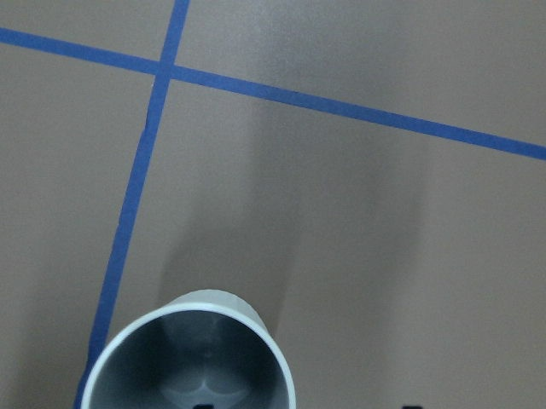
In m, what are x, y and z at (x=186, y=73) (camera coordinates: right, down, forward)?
(-0.059, -0.088, 0.267)

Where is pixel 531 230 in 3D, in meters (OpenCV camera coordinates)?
(0.181, 0.019, 0.277)

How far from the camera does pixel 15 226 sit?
0.245 metres

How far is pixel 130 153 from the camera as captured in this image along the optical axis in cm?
25.7

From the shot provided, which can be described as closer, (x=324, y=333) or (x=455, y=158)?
(x=324, y=333)

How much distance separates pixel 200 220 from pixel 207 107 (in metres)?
0.076

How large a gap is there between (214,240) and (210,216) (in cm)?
1.6

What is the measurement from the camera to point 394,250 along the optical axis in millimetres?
266

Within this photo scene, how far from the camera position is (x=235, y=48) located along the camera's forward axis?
272 mm

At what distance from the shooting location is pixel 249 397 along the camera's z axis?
23.6 cm

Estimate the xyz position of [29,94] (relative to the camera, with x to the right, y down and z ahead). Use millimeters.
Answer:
(-159, -71, 255)

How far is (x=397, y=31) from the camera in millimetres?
285

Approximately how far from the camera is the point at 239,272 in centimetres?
25.4

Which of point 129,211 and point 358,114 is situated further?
point 358,114

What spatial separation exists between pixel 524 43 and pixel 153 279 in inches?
12.41

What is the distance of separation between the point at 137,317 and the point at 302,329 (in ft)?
0.341

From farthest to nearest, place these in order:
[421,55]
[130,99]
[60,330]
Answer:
[421,55]
[130,99]
[60,330]

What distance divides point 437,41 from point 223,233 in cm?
20.7

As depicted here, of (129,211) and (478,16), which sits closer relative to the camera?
(129,211)

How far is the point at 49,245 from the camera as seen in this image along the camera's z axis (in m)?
0.245

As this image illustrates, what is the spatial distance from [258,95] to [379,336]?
0.180 meters

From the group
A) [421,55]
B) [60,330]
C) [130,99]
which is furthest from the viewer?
[421,55]

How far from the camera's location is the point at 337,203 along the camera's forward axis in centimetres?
26.6
